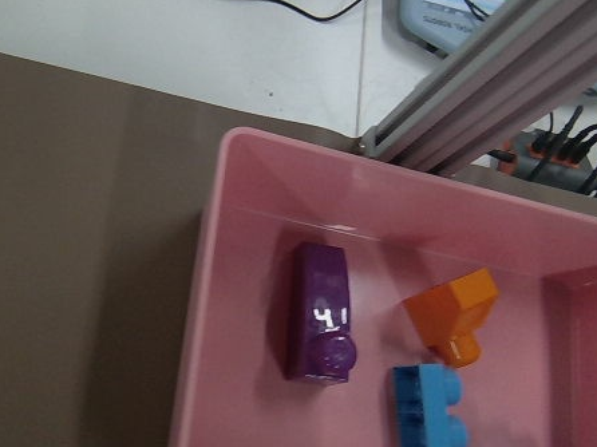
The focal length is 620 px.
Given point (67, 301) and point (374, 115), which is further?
point (374, 115)

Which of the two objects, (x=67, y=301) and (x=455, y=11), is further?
(x=455, y=11)

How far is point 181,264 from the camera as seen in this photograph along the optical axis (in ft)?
1.364

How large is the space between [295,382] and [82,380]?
0.455 ft

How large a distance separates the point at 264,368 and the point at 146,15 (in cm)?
35.9

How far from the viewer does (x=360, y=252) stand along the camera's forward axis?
462 millimetres

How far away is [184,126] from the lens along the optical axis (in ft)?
1.469

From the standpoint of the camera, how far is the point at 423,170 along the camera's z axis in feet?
1.544

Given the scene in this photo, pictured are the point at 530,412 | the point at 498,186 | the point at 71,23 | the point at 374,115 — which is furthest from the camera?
the point at 374,115

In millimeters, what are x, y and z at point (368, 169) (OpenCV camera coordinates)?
(41, -32, 375)

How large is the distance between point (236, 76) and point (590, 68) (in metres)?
0.336

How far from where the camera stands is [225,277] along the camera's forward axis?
42.1 cm

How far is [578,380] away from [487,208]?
180 mm

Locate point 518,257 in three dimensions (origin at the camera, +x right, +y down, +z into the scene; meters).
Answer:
(0.164, 0.026, 0.478)

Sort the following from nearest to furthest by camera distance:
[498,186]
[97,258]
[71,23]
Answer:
[97,258], [498,186], [71,23]

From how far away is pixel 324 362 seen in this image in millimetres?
371

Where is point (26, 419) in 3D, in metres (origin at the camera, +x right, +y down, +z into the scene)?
(-0.163, 0.117, 0.357)

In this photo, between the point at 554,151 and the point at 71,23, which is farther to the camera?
the point at 554,151

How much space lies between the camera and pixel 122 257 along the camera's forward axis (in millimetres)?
405

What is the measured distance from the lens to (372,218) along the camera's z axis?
1.441 ft

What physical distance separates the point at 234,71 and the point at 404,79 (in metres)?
0.180

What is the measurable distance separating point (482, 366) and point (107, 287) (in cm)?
27.8

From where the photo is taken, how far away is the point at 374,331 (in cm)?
44.8
